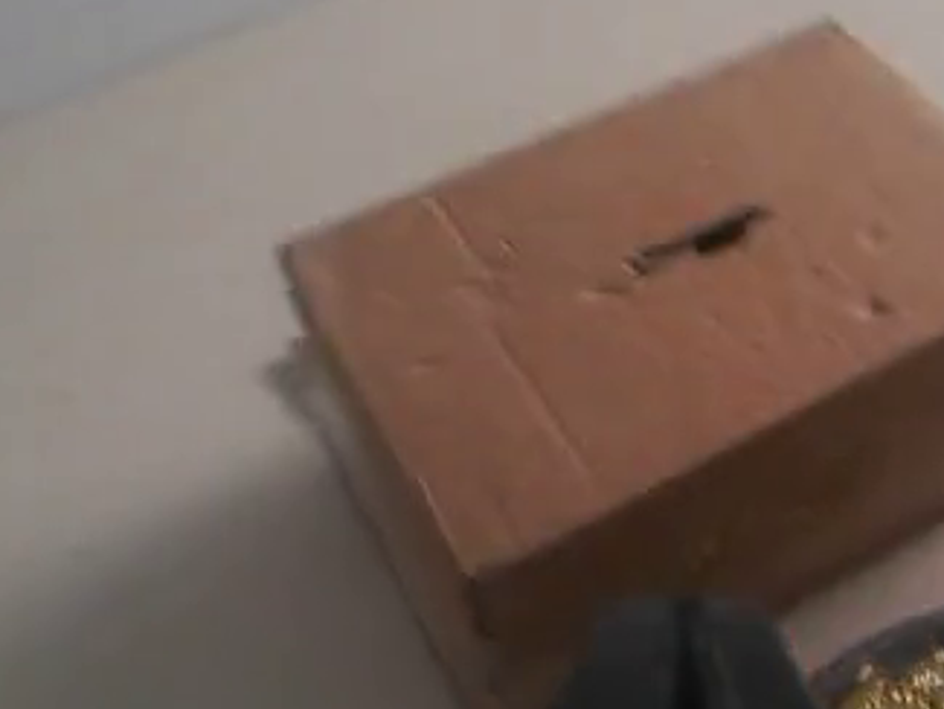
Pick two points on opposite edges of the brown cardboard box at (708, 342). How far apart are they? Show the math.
Actual size ≈ 15.6 cm
Edges: (596, 121), (828, 576)
Size in pixels = √((828 - 596)² + (576 - 121)²) = 511 px
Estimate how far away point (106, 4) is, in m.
0.618
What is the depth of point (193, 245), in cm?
56.6
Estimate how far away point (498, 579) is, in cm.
33.4
